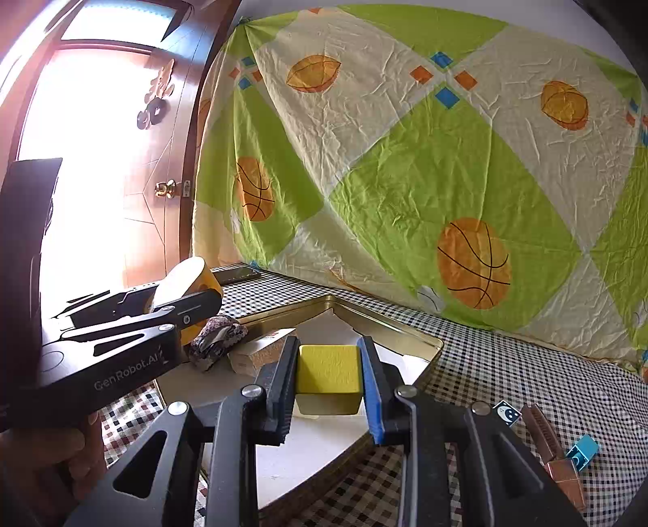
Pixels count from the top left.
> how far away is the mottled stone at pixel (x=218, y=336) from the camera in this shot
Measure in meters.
0.220 meters.
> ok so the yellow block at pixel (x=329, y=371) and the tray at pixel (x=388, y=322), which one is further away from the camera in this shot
The tray.
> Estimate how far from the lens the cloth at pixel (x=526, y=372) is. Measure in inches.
11.1 inches.
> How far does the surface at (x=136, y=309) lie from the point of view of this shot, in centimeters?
13.9 centimeters.
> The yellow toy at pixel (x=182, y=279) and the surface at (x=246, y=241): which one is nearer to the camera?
The yellow toy at pixel (x=182, y=279).
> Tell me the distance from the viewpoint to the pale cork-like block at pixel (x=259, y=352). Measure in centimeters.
23.8 centimeters.
